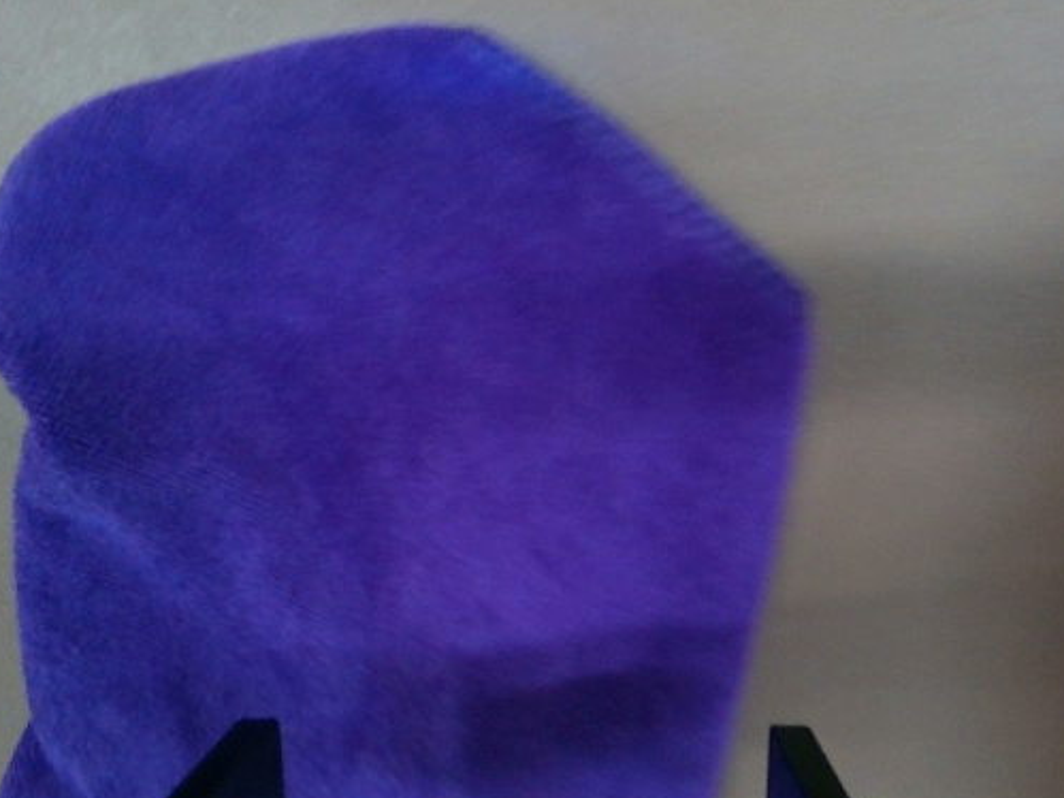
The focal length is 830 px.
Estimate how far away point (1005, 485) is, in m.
0.179
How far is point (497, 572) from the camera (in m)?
0.179
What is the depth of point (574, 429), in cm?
17.2
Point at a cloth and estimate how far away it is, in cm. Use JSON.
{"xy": [408, 393], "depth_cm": 16.9}
